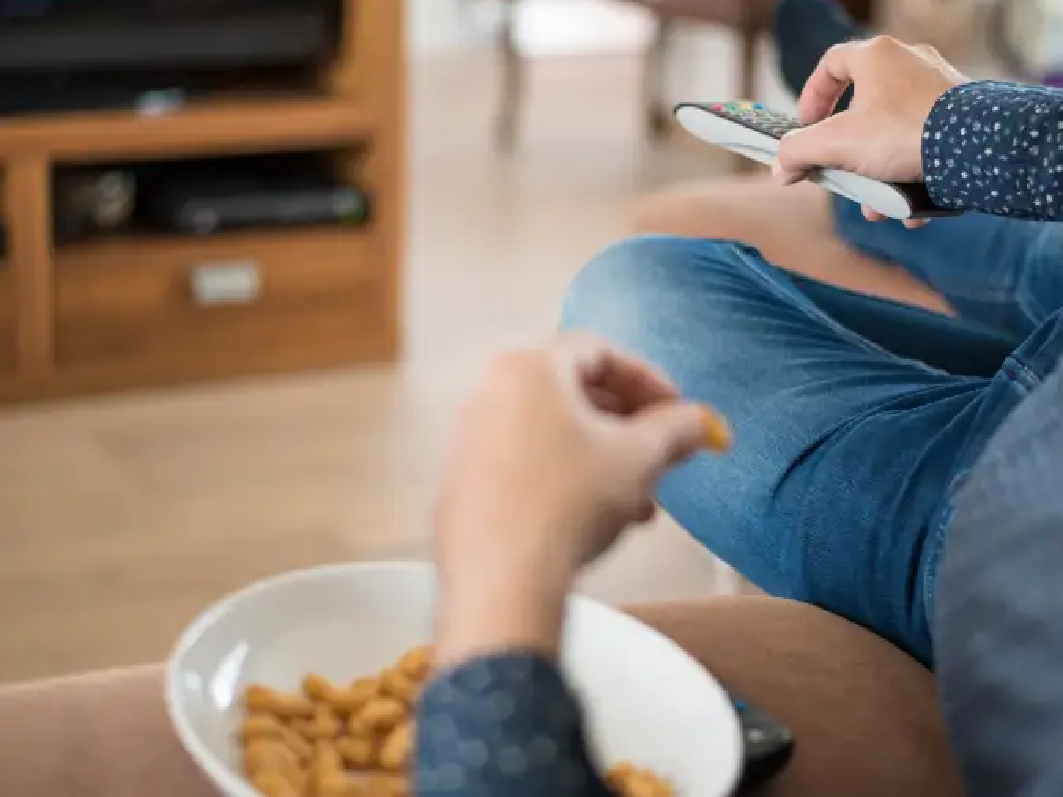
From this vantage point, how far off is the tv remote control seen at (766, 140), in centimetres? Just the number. 176.5
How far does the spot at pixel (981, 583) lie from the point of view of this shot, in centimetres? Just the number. 132.2
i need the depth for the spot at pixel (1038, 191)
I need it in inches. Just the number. 60.4
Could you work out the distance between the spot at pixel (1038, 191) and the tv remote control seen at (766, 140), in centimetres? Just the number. 27.7
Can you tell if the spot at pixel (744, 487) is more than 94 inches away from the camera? No
